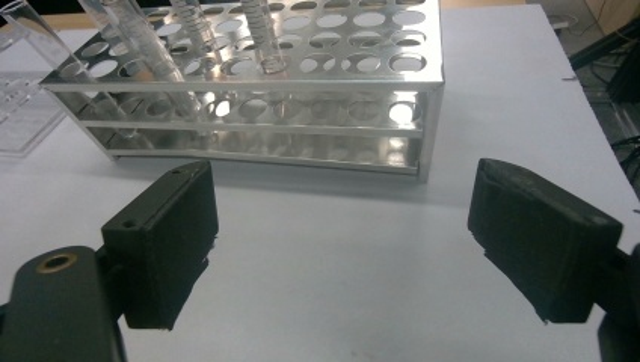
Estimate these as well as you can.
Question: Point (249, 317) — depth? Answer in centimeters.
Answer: It's roughly 16.9 cm from the lens.

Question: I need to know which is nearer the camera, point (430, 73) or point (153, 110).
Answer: Point (430, 73) is in front.

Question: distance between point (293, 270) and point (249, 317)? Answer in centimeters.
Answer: About 3.3 cm.

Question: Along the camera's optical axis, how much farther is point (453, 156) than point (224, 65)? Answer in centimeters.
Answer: Around 3.2 cm deeper.

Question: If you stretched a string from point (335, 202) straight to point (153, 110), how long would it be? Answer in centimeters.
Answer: About 13.2 cm.

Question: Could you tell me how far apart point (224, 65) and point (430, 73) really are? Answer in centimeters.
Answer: Just about 11.3 cm.

